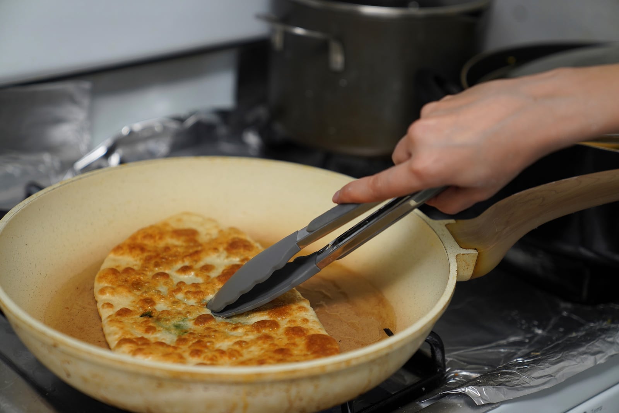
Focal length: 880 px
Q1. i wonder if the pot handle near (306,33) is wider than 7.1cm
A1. no

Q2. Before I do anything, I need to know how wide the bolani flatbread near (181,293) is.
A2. 10.0cm

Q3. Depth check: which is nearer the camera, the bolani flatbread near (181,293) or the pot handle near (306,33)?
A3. the bolani flatbread

